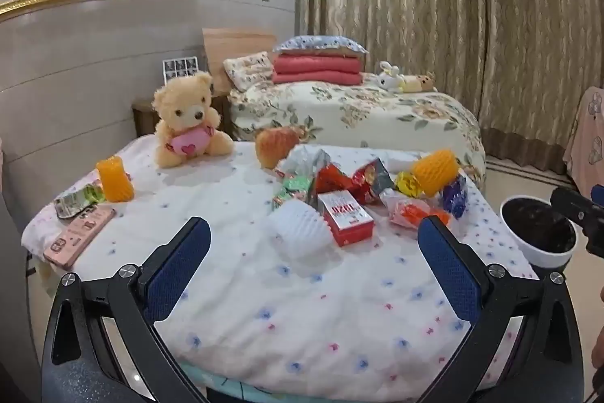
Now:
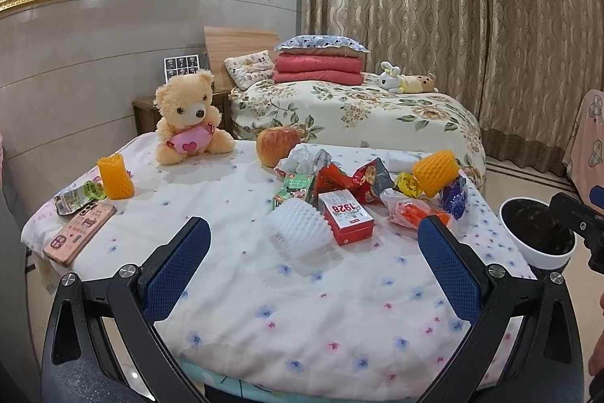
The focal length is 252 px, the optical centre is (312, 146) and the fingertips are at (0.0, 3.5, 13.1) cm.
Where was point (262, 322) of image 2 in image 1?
[262, 324]
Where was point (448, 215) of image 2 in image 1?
[448, 214]
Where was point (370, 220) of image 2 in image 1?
[370, 220]
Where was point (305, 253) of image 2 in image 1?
[304, 254]
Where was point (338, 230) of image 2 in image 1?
[337, 231]
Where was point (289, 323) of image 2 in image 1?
[289, 324]
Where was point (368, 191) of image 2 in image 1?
[367, 191]
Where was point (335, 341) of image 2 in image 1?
[335, 342]
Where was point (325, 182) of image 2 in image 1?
[324, 182]
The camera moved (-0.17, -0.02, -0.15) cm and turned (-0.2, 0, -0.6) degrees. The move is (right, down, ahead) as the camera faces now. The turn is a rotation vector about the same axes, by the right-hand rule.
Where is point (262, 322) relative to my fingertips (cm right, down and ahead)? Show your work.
In image 1: (262, 324)
Lens distortion: too large to triangulate
Depth ≈ 19.0 cm
Right of the camera ≈ -4.7 cm
Down from the camera ≈ 16.4 cm
From the fingertips = (right, down, depth) - fingertips = (-4.7, 16.4, 19.0) - (0.0, 3.5, 13.1) = (-4.7, 12.9, 5.9) cm
Between the fingers? no
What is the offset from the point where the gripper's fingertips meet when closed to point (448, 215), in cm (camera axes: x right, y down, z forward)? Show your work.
In image 1: (448, 214)
Lens distortion: too large to triangulate
Depth ≈ 28.8 cm
Right of the camera ≈ 17.8 cm
Down from the camera ≈ 9.0 cm
From the fingertips = (right, down, depth) - fingertips = (17.8, 9.0, 28.8) - (0.0, 3.5, 13.1) = (17.8, 5.5, 15.7) cm
Between the fingers? no
